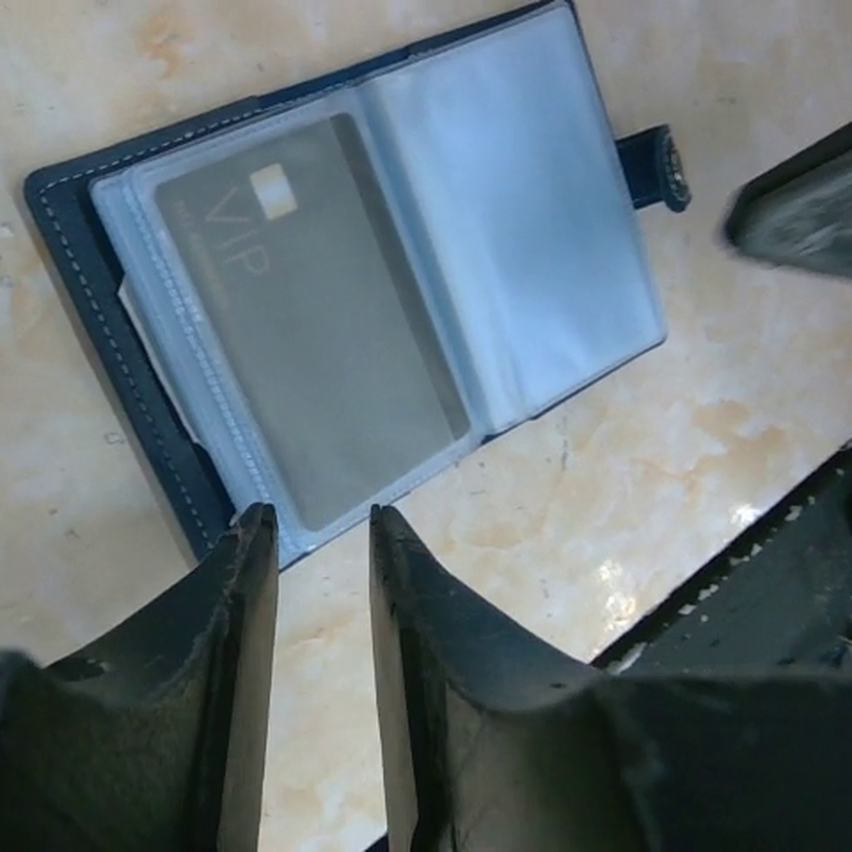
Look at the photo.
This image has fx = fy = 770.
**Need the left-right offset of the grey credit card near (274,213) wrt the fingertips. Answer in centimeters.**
Left by 1.1 centimetres.

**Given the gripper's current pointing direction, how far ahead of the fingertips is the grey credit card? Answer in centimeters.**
6.6 centimetres.

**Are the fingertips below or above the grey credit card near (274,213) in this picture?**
Below.

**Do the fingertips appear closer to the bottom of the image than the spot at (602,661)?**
No.

